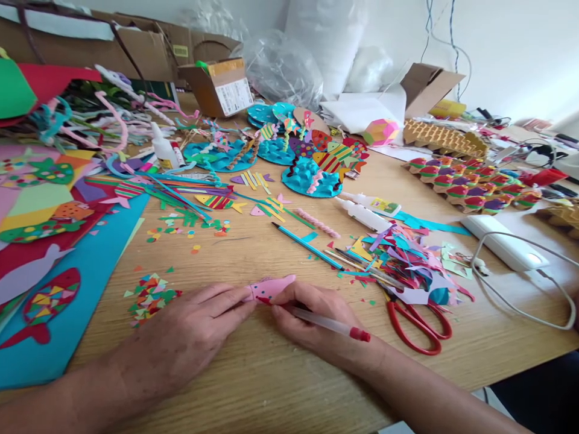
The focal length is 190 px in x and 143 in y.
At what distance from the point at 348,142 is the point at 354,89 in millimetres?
668

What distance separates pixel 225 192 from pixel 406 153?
61.2 centimetres

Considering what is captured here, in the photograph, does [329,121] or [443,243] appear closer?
[443,243]

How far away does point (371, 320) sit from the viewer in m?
0.239

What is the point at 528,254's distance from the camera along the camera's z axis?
35.7cm

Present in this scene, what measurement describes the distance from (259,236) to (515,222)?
632 millimetres

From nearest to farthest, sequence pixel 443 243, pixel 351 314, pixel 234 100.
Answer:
pixel 351 314, pixel 443 243, pixel 234 100

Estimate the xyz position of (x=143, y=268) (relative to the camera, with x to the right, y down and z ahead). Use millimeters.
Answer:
(-177, 83, 222)

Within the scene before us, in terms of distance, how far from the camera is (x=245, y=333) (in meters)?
0.201

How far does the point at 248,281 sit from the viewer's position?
0.781 ft

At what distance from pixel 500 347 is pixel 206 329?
0.369 meters

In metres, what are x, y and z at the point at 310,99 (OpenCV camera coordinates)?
(0.069, -0.527, 0.638)

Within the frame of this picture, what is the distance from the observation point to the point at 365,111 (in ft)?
2.169

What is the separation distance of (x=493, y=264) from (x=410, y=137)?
547mm

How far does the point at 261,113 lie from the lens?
0.534 m

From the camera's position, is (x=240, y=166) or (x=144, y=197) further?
(x=240, y=166)

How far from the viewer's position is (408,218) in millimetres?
387

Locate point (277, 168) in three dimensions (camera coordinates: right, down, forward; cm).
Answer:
(-2.7, -14.1, 41.6)

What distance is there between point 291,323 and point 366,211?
255 mm

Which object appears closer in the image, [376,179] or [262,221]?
[262,221]

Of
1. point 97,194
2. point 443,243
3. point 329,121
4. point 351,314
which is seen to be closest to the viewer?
point 351,314

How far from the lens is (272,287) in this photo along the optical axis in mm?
240

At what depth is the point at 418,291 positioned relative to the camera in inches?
10.26
